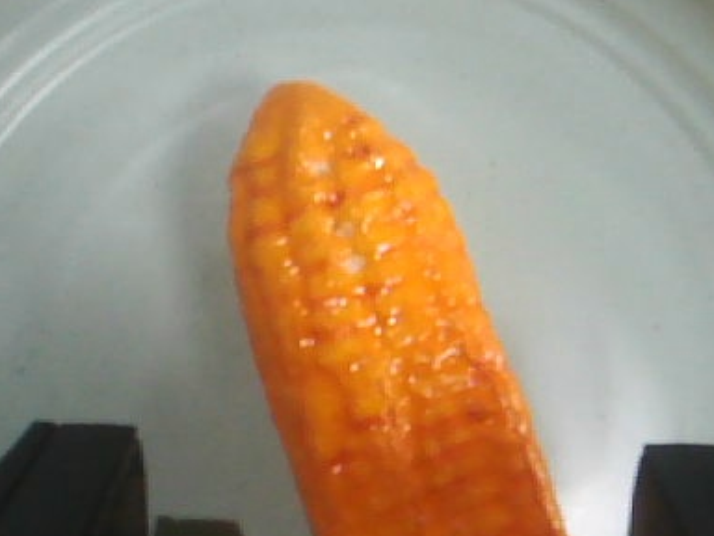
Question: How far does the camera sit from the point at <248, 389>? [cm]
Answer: Around 15.9cm

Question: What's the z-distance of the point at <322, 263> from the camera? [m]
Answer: Around 0.126m

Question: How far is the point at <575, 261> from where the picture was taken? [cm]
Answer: Around 16.7cm

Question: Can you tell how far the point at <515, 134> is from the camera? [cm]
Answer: Around 16.7cm

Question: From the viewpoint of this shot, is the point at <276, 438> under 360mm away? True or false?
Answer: True

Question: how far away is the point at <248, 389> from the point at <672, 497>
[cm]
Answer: Around 8.3cm

